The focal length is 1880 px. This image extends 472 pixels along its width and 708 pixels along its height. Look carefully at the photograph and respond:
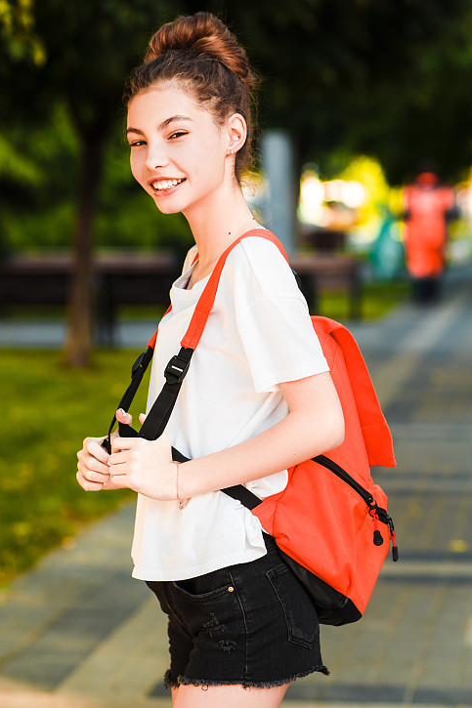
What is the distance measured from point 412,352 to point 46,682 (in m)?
15.9

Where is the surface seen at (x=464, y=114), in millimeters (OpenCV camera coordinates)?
(4751, -4974, 39007)

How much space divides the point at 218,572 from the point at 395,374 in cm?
1640

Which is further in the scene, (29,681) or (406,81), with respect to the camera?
(406,81)

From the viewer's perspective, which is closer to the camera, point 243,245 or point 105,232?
point 243,245

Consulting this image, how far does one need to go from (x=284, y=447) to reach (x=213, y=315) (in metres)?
0.29

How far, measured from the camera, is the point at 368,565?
3.44 metres

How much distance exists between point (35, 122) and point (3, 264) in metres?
7.91

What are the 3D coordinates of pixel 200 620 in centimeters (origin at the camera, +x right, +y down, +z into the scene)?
(-6, 47, 332)

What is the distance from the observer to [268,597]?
3276 millimetres

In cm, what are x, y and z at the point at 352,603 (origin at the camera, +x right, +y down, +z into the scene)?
(21, 45, 341)

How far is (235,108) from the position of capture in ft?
11.2

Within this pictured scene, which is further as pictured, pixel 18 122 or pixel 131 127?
pixel 18 122

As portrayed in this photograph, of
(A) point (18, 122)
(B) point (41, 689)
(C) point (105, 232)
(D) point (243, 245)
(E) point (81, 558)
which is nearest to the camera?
(D) point (243, 245)

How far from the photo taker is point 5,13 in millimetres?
8115

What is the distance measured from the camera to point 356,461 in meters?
3.38

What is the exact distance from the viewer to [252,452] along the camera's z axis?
10.3 ft

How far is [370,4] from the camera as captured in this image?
58.9 feet

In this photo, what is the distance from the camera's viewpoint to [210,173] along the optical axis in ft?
11.0

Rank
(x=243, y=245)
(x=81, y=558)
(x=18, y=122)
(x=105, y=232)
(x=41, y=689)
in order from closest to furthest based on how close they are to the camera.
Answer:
(x=243, y=245), (x=41, y=689), (x=81, y=558), (x=18, y=122), (x=105, y=232)

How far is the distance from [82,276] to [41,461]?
6.82 meters

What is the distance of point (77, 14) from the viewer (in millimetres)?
12958

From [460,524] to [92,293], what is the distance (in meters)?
9.85
